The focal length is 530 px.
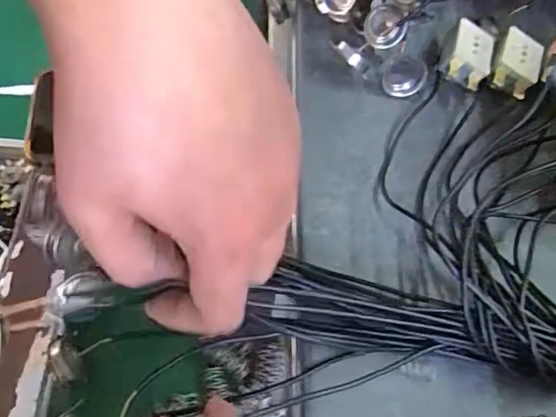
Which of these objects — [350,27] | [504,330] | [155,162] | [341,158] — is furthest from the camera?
[350,27]

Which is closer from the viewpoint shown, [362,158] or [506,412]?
[506,412]

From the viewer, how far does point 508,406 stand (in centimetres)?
26.1

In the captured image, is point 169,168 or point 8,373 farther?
point 8,373

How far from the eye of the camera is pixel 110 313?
289mm

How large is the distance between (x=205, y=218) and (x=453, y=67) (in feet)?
0.788

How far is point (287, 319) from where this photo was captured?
0.266 metres

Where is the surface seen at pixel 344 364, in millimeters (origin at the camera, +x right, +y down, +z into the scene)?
(33, 77, 261)

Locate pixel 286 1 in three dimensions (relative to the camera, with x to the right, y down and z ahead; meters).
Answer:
(0.007, -0.154, 0.394)

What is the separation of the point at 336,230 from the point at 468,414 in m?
0.114

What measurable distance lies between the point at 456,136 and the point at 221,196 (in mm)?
221

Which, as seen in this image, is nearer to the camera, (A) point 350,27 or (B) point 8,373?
(B) point 8,373

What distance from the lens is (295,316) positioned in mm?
267

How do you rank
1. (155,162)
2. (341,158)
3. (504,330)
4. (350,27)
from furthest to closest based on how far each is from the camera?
(350,27) → (341,158) → (504,330) → (155,162)

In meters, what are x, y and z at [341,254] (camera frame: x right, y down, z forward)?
(0.035, 0.025, 0.293)

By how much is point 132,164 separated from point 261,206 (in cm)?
4.2

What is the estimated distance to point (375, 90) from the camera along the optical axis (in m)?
0.357

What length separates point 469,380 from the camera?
0.862 ft

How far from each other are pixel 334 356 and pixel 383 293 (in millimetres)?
40

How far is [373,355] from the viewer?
26.2cm

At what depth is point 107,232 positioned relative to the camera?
0.554 ft

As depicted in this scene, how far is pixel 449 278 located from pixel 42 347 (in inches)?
8.85

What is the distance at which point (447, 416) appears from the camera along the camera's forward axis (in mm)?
256
